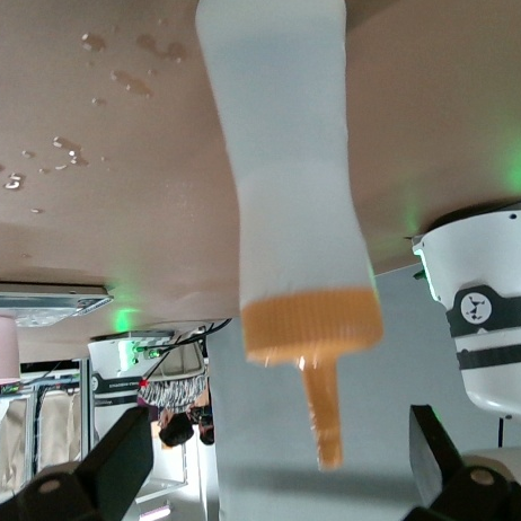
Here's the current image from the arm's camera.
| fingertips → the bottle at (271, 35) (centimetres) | 14.8 |
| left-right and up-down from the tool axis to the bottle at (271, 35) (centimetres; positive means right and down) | -0.5, -14.5 |
